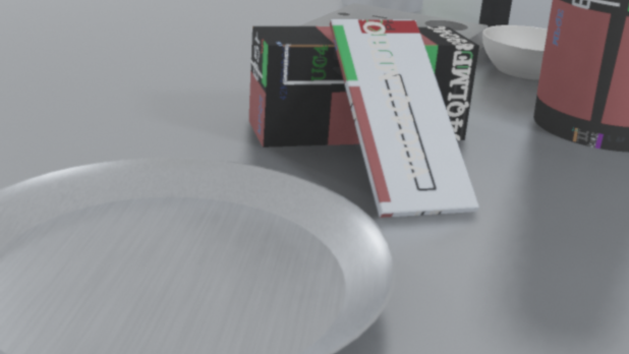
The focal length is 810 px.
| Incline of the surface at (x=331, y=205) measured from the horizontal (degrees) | 39 |
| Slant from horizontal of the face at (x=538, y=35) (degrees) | 77 |
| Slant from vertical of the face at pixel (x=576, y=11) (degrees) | 1 |
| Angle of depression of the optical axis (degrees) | 24 |
